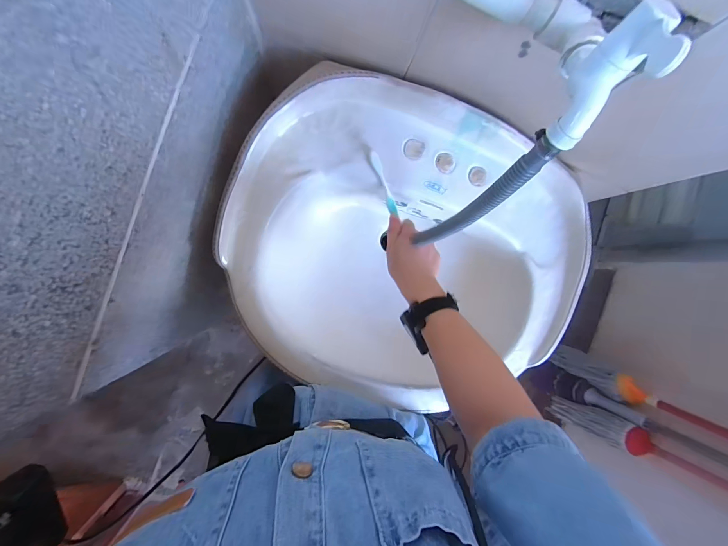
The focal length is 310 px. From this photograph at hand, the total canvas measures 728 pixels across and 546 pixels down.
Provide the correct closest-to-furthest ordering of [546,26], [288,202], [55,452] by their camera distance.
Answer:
[546,26] < [288,202] < [55,452]

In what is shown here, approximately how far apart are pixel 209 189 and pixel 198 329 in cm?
29.3

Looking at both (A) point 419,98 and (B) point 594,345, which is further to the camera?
(B) point 594,345

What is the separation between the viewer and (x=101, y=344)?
32.7 cm

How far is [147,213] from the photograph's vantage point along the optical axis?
0.330 meters

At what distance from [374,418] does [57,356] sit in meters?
0.331

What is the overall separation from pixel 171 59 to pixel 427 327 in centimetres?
38.5

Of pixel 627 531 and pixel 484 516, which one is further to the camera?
pixel 484 516

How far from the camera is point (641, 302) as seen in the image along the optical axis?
3.502 ft

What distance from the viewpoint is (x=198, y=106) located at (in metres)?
0.358

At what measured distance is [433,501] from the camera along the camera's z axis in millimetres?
189

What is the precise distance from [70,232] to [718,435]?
1263 millimetres

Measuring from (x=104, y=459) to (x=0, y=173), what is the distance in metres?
1.436

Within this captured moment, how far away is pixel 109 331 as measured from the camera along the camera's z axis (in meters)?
0.331

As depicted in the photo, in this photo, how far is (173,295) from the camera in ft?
1.459

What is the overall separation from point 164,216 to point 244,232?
3.99 inches

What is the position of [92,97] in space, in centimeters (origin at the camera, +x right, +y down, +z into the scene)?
(-19.5, -12.6, 22.4)

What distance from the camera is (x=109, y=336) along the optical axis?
0.335m

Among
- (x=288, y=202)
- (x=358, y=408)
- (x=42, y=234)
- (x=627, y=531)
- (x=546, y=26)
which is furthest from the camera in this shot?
(x=288, y=202)

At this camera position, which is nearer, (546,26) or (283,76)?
(546,26)

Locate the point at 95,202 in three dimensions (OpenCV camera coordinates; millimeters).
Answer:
(-222, -58, 258)

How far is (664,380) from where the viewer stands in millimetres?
979

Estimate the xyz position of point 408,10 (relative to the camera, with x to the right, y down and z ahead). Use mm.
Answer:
(46, -273, 325)
